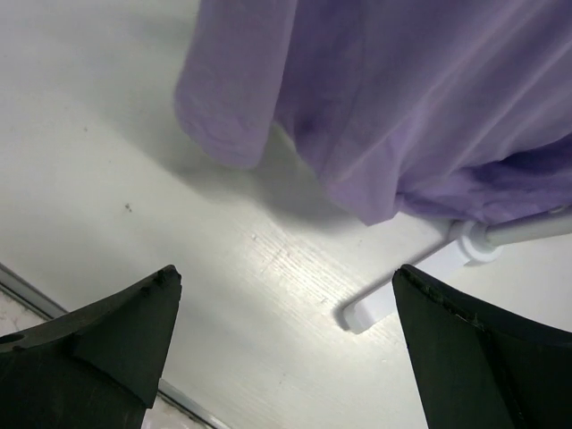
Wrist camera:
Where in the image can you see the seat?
No seat in view, so I can't say.
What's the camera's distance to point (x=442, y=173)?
31.3 centimetres.
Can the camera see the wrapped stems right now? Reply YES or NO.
NO.
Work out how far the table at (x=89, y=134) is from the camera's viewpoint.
37.8 centimetres.
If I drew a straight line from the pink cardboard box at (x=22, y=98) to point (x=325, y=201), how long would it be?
No pink cardboard box in view, so I can't say.
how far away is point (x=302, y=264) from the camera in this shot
39.0 centimetres.
